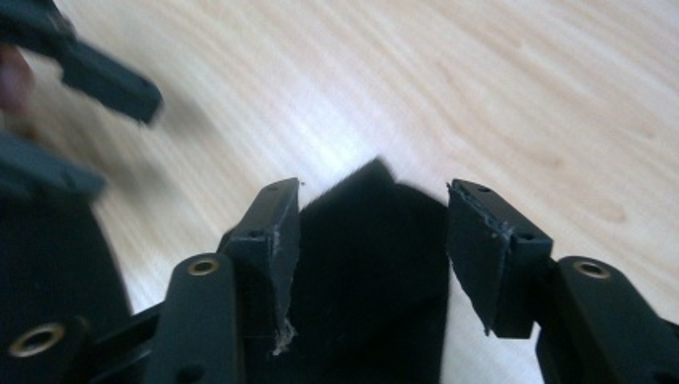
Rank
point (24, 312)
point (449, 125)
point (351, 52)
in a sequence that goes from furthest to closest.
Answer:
point (351, 52), point (449, 125), point (24, 312)

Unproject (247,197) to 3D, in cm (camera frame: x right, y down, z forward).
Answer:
(-4.8, 0.3, 18.2)

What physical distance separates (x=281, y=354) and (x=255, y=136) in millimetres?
115

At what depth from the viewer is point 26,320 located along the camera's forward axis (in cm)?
15.1

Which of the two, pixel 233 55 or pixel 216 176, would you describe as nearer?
pixel 216 176

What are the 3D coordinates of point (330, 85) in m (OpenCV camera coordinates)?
(-0.005, -0.066, 0.217)

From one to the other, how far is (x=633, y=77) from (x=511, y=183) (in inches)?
5.14

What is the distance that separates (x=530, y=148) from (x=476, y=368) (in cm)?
12.7

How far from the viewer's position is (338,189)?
7.32 inches

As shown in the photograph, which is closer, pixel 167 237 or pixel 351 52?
pixel 167 237

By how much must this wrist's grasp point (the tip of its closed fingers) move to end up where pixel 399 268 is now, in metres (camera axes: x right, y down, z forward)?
(0.021, 0.031, 0.057)

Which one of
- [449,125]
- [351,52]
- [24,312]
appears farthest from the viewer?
[351,52]

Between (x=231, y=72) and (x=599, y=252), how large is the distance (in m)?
0.231

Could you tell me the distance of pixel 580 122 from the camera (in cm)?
21.3

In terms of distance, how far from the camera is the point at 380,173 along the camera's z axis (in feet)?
0.627

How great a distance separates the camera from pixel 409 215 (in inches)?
7.14

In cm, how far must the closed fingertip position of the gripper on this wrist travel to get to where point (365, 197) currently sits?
7.3

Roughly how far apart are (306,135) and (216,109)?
2.21 inches

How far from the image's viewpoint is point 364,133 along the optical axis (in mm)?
202

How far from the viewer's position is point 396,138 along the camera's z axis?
0.202 m

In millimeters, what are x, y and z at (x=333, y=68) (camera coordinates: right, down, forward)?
(-3, -79, 223)

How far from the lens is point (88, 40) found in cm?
22.4

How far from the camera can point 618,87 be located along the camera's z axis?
227 mm

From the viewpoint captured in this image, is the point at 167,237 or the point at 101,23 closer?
the point at 167,237

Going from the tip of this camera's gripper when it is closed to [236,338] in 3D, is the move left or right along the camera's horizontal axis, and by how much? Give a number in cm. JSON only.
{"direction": "left", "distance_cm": 2.4}

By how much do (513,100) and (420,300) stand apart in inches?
5.56

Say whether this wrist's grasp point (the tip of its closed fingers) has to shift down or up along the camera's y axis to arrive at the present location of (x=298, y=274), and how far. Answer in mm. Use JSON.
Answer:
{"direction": "down", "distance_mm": 33}
